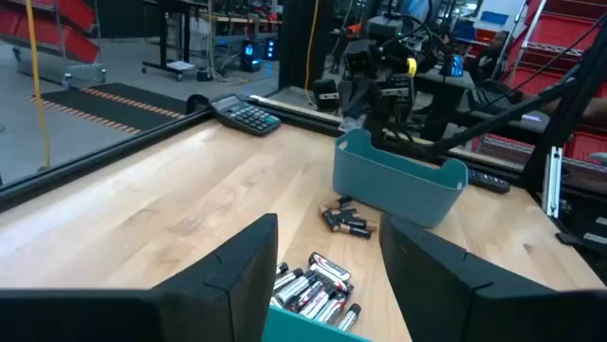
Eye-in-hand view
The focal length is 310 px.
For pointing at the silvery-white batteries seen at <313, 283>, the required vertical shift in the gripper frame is down.
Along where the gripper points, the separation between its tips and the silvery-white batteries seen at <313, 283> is 16.0 centimeters.
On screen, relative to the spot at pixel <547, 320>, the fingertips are higher.
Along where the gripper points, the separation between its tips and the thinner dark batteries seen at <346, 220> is 28.0 centimeters.
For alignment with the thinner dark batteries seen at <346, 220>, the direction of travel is right.
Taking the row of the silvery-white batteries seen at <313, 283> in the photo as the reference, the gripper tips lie above it.
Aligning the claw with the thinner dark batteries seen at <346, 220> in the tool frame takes 4.4 centimeters right and 15.0 centimeters down.
